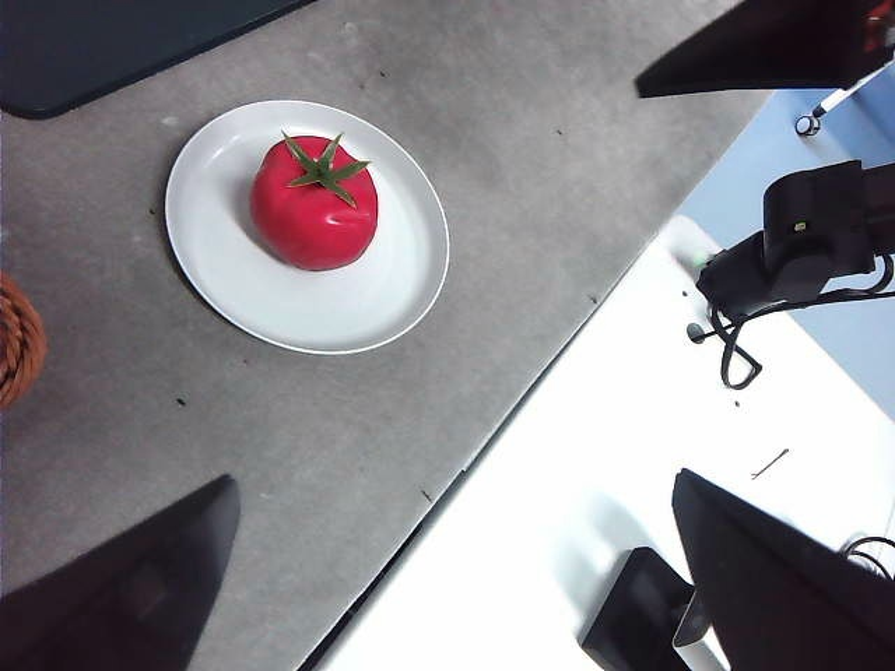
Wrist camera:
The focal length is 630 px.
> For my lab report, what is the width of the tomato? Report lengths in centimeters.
7.6 centimeters.
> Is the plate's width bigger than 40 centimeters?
No.
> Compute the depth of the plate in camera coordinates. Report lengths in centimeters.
42.9 centimeters.
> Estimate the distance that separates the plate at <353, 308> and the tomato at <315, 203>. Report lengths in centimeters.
8.0 centimeters.
